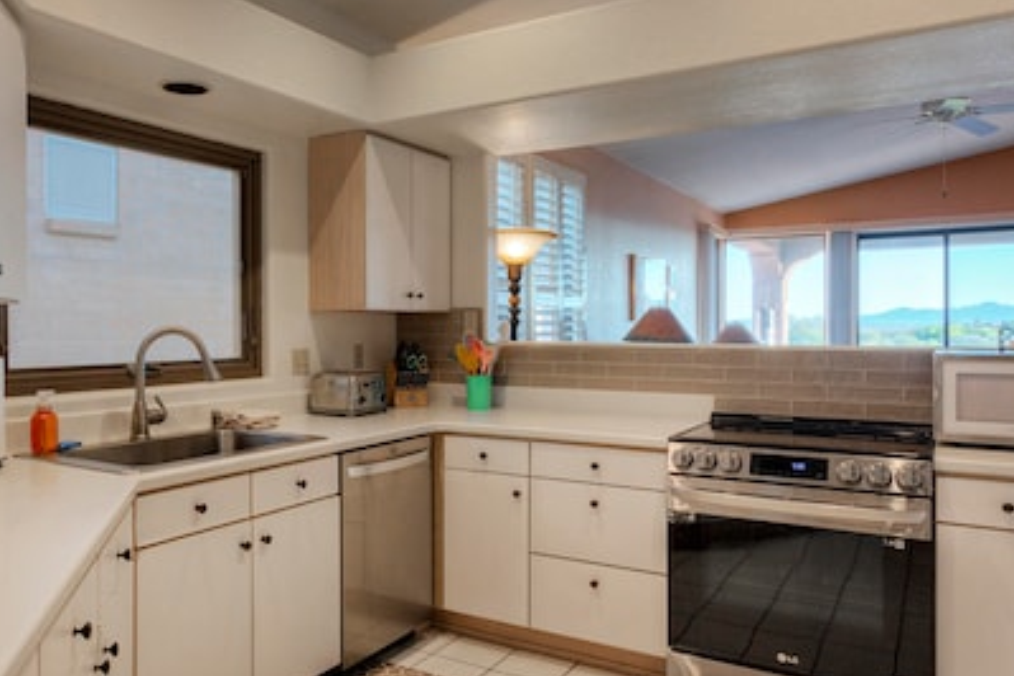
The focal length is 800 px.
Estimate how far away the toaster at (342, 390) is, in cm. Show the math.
Endpoints: (306, 393), (387, 393)
Real size ≈ 34.4 cm
Size in pixels = 387 - 306 = 81 px
Depth = focal length * real size / size in pixels = 800 * 34.4 / 81 = 339.8 cm
